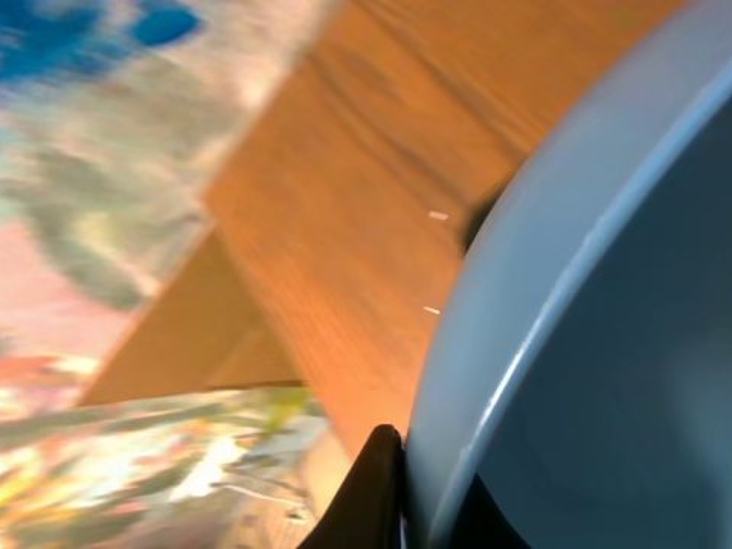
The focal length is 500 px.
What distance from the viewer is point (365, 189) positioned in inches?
16.47

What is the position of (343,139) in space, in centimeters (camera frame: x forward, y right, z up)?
(43.9, -1.8, 11.9)

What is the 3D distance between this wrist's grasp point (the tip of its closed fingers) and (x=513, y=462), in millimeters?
32

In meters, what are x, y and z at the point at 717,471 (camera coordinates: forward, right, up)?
(0.140, 0.107, -0.060)

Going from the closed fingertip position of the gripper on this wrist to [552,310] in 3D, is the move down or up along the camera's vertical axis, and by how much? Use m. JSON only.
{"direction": "up", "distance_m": 0.030}

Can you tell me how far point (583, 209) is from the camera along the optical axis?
0.190ft

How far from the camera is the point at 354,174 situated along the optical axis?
0.427m

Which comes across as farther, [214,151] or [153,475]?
[153,475]

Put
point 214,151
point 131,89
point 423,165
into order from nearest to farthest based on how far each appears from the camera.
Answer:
point 423,165
point 131,89
point 214,151

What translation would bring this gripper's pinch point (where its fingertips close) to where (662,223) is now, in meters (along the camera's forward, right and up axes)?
(0.004, 0.055, 0.045)

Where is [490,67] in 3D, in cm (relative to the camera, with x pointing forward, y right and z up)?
(36.5, 9.4, 15.6)

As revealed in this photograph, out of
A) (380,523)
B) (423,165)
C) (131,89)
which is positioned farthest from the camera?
(131,89)

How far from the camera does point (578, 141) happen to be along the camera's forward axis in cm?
6.6

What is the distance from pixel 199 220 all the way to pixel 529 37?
40.6cm

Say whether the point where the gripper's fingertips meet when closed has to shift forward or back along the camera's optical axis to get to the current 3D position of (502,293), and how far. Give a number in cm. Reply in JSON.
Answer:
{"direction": "back", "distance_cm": 2.8}

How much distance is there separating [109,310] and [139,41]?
13.17 inches

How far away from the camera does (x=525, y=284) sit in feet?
0.204

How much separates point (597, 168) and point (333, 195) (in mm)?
386

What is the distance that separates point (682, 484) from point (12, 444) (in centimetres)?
84.3

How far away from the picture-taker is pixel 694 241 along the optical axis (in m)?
0.107

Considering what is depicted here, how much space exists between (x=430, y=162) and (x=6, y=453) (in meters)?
0.733

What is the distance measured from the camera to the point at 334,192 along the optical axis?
1.437 ft

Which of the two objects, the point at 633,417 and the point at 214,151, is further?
the point at 214,151

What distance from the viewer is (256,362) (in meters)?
0.915

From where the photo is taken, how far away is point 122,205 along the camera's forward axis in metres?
0.521

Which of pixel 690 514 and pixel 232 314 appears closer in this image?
pixel 690 514

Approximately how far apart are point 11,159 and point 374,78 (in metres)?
0.306
